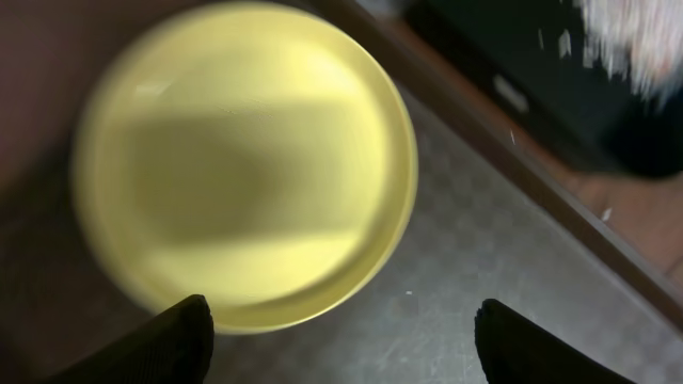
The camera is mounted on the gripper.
1. Looking at this photo, what's the depth of the spot at pixel (524, 241)? Reply in plain English.
Along the camera's viewing axis, the spot at pixel (524, 241) is 21.9 centimeters out.
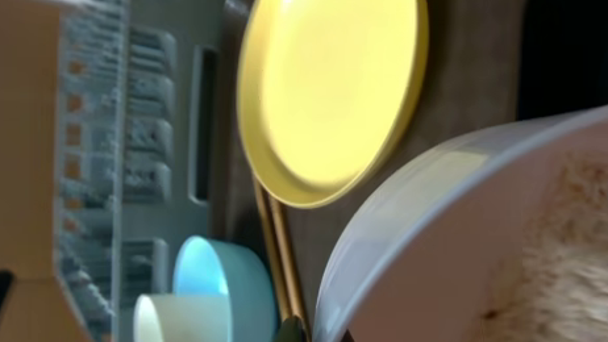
2. Looking at this photo, what's the depth of the spot at pixel (482, 61)? Reply in plain English.
Along the camera's viewing axis, the spot at pixel (482, 61) is 19.9 centimeters out.
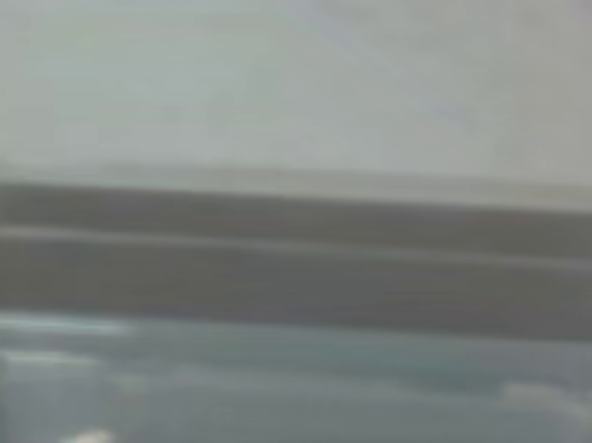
3. Looking at this photo, what's the depth of the spot at pixel (35, 361)? Reply in plain English.
Along the camera's viewing axis, the spot at pixel (35, 361) is 27.5 centimeters out.
